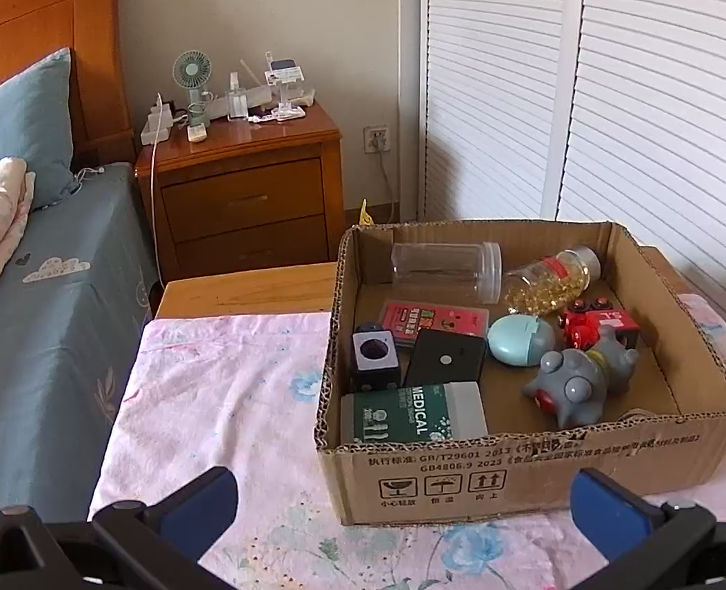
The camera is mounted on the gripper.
Input: I'd like the distance from the camera to the surface at (x=312, y=476). Measure in centimetres. Tell me briefly.
Output: Its depth is about 32.2 cm.
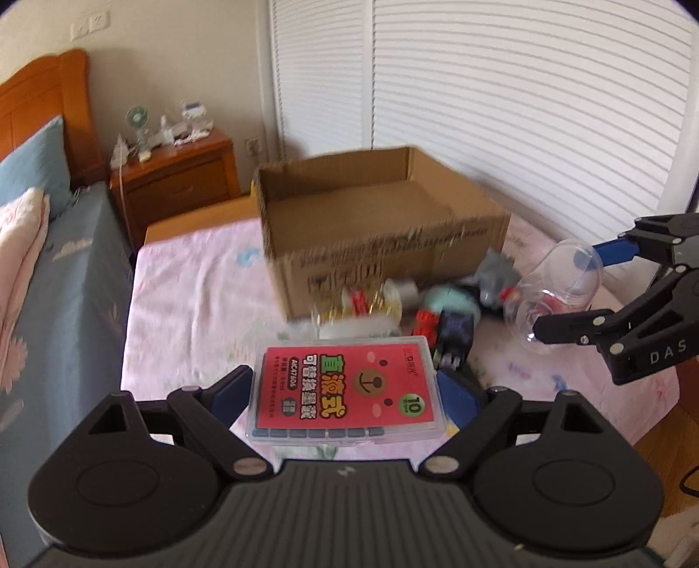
Input: I'd like the distance from the camera to the surface at (x=579, y=295). Measure in centimetres. Tell me briefly.
Output: Its depth is about 17.6 cm.
